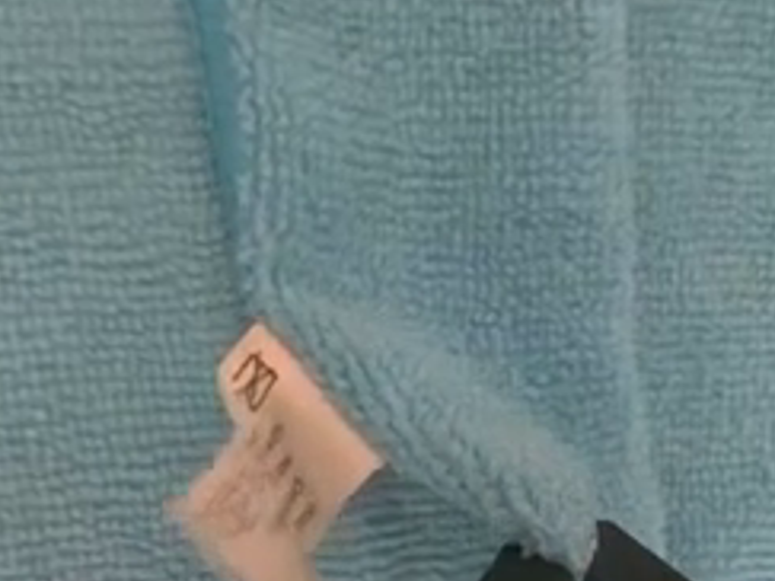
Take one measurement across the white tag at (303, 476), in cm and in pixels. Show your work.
Physical span ~ 2.4 cm
Edges: (214, 565), (352, 428)
Apparent span = sqrt((352 - 214)**2 + (565 - 428)**2) = 194 px
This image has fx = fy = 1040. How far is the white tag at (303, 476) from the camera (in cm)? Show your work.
Distance = focal length * physical span / apparent span = 1040 * 2.4 / 194 = 12.9 cm
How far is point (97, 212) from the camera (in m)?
0.12
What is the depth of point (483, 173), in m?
0.13
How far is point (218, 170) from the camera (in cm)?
12.3
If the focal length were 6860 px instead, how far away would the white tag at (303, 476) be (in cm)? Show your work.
Distance = focal length * physical span / apparent span = 6860 * 2.4 / 194 = 84.9 cm
